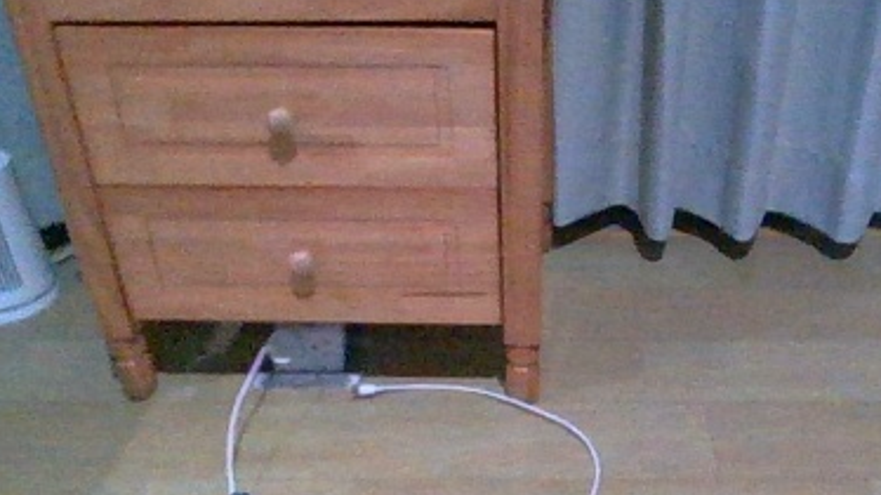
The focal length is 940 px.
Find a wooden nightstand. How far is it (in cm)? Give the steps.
Pixel: (293, 83)
Edges: (43, 129), (550, 129)
Size in the image = 550 - 43 = 507 px
Actual size ≈ 46.3 cm
Depth = focal length × actual size / size in the image = 940 × 46.3 / 507 = 85.8 cm
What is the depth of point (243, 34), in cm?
81.9
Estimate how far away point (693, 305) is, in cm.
120.8
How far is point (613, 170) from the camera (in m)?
1.227
